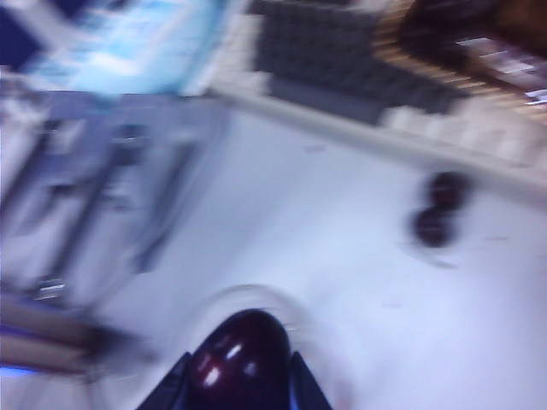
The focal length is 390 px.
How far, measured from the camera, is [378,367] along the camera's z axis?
0.826 ft

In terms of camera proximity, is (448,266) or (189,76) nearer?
(448,266)

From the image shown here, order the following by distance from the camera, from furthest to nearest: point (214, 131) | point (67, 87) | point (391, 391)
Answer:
1. point (67, 87)
2. point (214, 131)
3. point (391, 391)

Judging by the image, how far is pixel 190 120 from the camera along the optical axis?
1.324 ft

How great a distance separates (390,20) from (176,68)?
24.1 cm

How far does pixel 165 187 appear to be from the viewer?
14.68 inches

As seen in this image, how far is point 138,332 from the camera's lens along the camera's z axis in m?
0.32

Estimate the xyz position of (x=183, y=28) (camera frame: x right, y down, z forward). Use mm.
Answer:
(-104, -192, 429)

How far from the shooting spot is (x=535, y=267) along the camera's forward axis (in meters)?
0.25

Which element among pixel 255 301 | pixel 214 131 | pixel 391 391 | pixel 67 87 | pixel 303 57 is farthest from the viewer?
pixel 67 87

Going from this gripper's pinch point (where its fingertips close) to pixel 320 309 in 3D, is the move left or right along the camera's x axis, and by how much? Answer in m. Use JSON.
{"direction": "right", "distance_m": 0.039}

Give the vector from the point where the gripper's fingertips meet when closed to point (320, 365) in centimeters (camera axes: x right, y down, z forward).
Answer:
(3.7, 7.2, 16.8)

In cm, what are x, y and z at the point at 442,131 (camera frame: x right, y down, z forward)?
(11.5, -5.1, 27.5)

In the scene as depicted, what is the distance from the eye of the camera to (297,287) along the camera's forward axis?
295mm

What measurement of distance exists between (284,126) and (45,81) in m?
0.32

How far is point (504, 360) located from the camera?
0.758 ft

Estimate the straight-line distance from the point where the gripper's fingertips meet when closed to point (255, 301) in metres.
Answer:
0.21

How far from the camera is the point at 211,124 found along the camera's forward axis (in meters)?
0.40

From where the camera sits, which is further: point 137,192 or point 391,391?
point 137,192

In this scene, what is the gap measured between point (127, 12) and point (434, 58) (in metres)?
0.38

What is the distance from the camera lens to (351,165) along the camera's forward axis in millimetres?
326

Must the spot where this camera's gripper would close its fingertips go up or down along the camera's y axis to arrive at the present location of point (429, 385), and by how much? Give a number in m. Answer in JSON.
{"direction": "down", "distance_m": 0.074}

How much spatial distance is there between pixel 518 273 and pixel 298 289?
146 millimetres

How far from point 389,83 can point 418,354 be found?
7.64 inches

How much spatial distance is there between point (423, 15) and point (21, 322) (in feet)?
1.07

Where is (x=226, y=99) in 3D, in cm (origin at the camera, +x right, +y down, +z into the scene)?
(-5.3, -10.6, 39.5)

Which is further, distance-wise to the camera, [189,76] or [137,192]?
[189,76]
